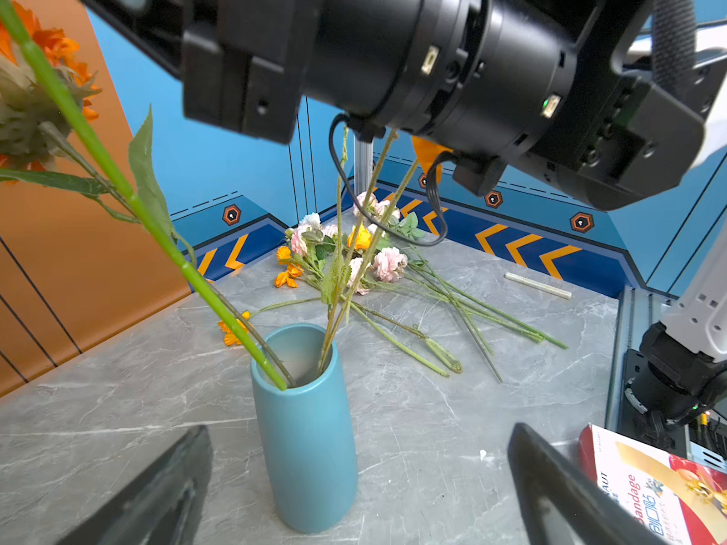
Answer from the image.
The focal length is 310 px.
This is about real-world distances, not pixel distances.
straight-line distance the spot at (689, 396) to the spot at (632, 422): 8 cm
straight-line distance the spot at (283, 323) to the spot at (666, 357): 56 cm
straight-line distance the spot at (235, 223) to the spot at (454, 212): 58 cm
